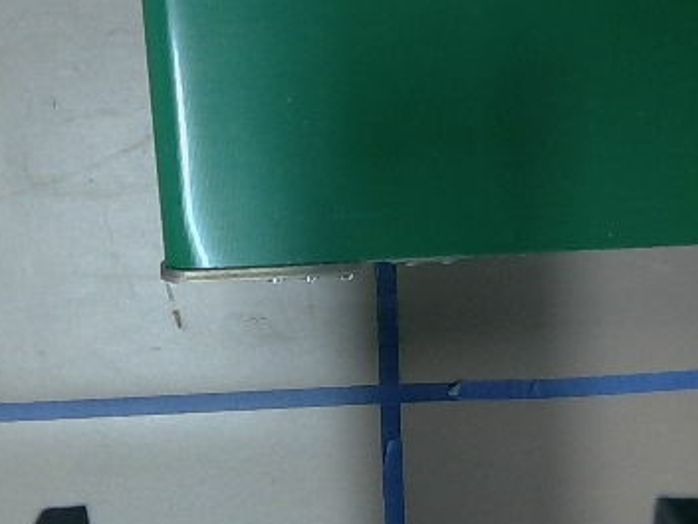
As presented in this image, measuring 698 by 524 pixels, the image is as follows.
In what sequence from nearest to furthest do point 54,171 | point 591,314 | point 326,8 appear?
point 326,8 < point 54,171 < point 591,314

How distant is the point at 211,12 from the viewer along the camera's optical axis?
34.0 cm

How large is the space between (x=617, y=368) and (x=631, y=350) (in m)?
0.011

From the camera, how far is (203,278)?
1.206ft

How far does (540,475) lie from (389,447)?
0.077m

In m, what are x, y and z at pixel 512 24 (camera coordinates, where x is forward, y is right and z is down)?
(0.349, 0.062, -0.090)

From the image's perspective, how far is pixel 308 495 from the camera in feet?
1.562

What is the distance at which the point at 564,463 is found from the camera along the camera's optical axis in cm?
47.8

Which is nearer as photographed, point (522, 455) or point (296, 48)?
point (296, 48)

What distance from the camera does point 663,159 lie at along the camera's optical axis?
365mm

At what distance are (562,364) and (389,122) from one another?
17.4 centimetres

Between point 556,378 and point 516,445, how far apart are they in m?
0.040

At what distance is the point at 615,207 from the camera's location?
0.368 m

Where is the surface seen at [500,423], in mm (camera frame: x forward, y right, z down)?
(470, 75, 80)

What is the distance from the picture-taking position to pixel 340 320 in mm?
451

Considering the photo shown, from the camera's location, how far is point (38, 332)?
0.446m

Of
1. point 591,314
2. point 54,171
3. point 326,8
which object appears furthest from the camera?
point 591,314

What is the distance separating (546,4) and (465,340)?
0.175 m

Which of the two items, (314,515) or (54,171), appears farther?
(314,515)

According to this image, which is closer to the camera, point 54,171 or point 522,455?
point 54,171

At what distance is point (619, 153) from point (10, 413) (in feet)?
1.026

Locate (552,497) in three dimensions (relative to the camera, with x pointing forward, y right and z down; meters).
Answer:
(0.483, 0.102, 0.118)

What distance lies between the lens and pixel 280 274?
36.7cm
